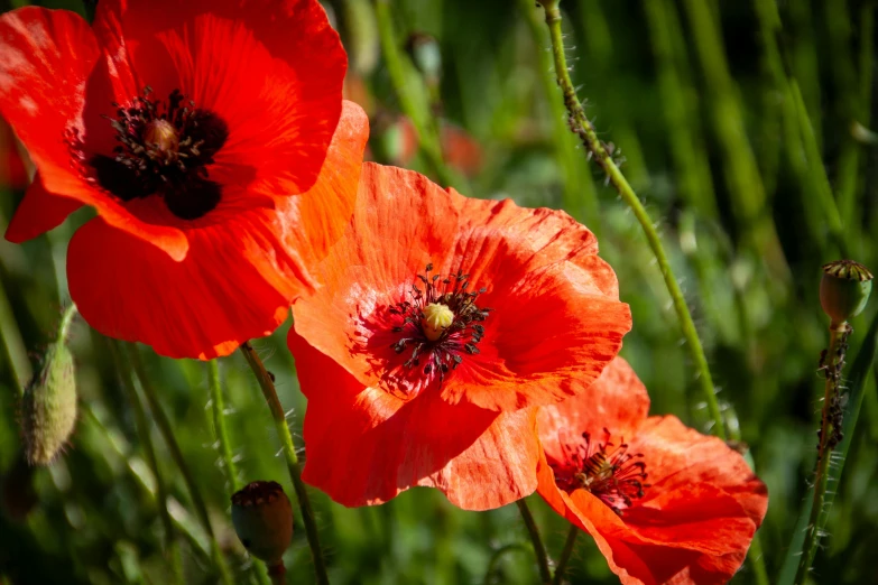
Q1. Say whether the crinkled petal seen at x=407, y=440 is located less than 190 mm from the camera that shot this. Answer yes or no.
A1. no

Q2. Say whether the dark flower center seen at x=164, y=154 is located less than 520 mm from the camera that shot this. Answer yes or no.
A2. yes

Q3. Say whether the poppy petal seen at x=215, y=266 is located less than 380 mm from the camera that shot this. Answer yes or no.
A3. yes

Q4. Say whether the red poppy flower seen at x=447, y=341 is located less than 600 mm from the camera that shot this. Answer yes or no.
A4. yes

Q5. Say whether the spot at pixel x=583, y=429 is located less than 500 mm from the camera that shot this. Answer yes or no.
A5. yes

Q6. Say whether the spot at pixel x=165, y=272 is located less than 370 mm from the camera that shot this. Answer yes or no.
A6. yes

